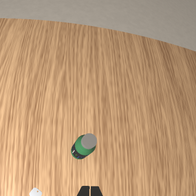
Prompt: What is the depth value of the bottle seen at (83,146)?
Response: 0.354 m

Prompt: Measure the straight-line distance from the key seen at (34,195) to the bottle seen at (83,146).
Response: 0.183 m

Prompt: Estimate how far from the lens the spot at pixel (104,105) is.
Response: 0.537 m

